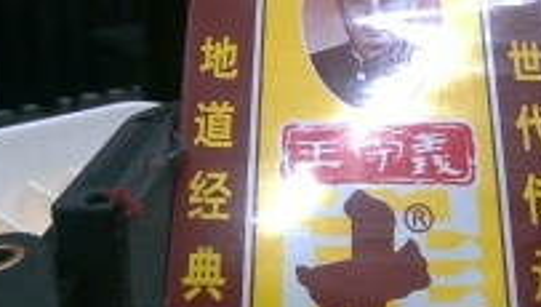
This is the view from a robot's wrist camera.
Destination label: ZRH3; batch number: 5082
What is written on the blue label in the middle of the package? The label in the middle of the package is red, not blue, and it has white Chinese characters on it.
Which of the two, the spot at pixel (147, 41) or the spot at pixel (249, 289), is further from the camera? the spot at pixel (147, 41)
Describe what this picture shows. A close-up of a yellow and dark red package with Chinese lettering and an oval portrait, next to a dark part and a white ribbed object on the left.
How far apart, point to point, are the spot at pixel (478, 177) and the box seen at (374, 177) (inches)? 0.5 in
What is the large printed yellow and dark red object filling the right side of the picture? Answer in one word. Package
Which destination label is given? The destination label is ZRH3.
